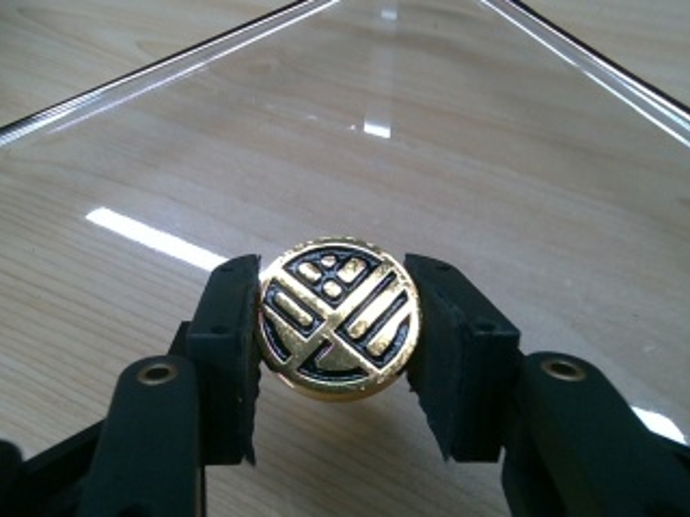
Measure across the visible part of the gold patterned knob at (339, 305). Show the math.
Real size ≈ 3.1 cm
Opposite edges: (339, 238), (339, 399)
Size in the image = 399 - 238 = 161 px
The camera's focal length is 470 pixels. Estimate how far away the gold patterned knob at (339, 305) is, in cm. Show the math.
Distance from the camera = focal length * real size / size in the image = 470 * 3.1 / 161 = 9.0 cm
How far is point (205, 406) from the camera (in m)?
0.07
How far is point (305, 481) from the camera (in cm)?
12.0
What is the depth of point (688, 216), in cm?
14.6
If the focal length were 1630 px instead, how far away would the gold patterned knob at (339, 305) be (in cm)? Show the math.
Distance from the camera = focal length * real size / size in the image = 1630 * 3.1 / 161 = 31.4 cm
